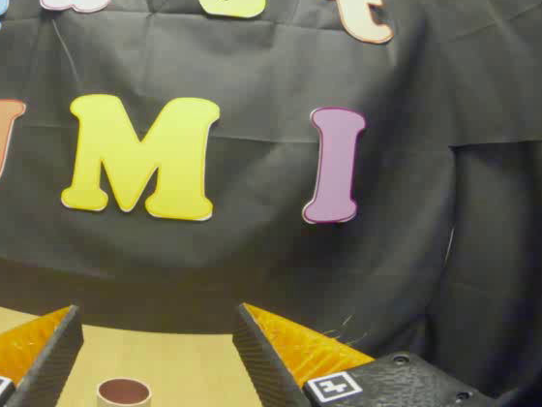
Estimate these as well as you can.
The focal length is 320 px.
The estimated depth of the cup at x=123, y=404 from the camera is 12.1 inches.
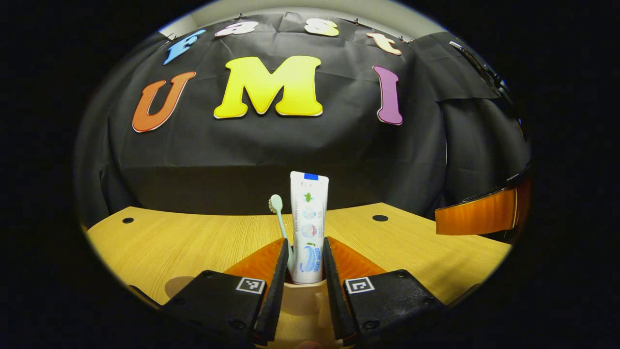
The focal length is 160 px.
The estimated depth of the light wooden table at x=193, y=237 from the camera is 9.9 inches.
